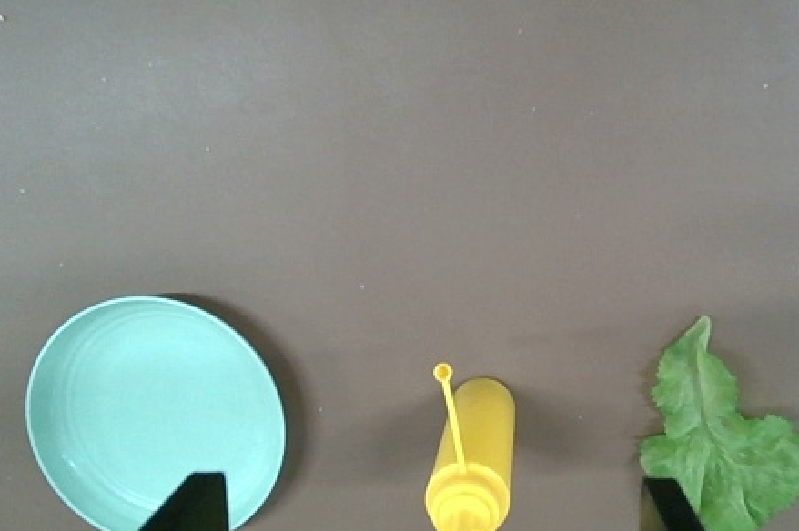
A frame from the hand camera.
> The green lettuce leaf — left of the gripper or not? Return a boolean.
false
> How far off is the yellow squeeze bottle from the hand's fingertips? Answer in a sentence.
The yellow squeeze bottle is located 232mm from the end effector's fingertips.
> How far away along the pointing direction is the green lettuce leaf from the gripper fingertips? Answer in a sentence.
Depth-wise, along the approach, the green lettuce leaf lies in front of the fingers by 334mm.
